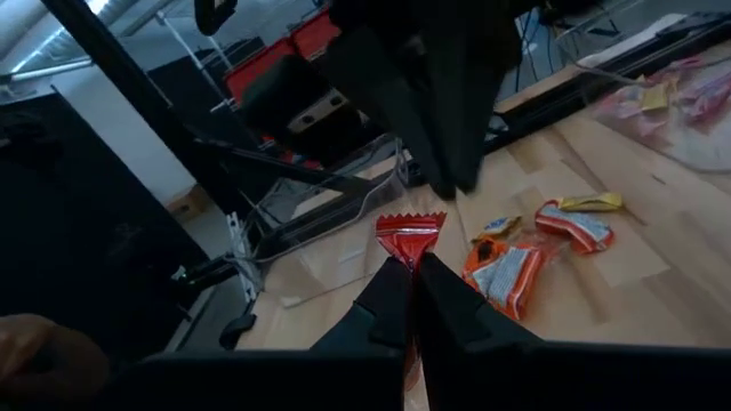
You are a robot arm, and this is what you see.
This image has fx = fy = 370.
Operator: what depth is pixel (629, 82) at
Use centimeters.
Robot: around 47.3 cm
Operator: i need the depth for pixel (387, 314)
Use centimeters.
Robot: around 7.0 cm
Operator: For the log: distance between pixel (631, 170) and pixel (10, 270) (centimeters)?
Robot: around 250.2 cm
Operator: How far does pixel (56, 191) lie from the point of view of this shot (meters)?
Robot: around 2.204 m
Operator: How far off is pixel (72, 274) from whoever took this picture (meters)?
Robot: around 2.091 m
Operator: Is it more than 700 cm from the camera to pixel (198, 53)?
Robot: no
